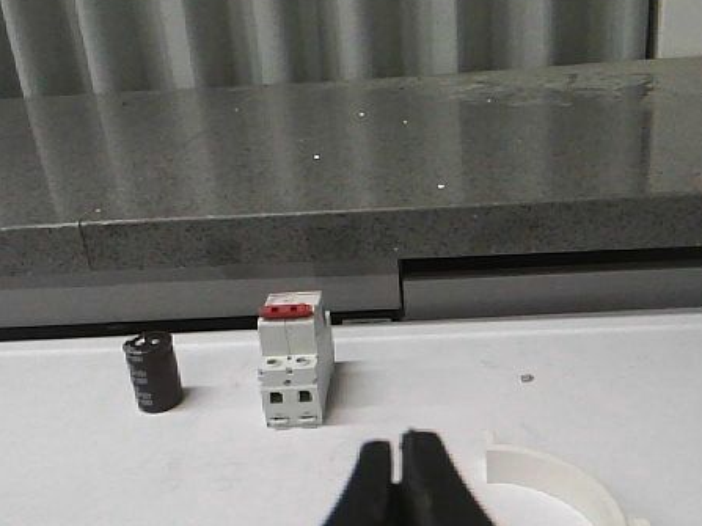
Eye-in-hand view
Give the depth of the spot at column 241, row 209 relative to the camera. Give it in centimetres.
57.7 cm
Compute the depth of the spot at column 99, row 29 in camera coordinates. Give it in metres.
1.141 m
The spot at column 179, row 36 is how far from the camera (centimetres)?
112.7 cm
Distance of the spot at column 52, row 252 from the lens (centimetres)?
58.3 cm
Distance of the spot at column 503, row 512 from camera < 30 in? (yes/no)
Yes
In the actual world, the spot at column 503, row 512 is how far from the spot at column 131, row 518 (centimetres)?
19.6 cm
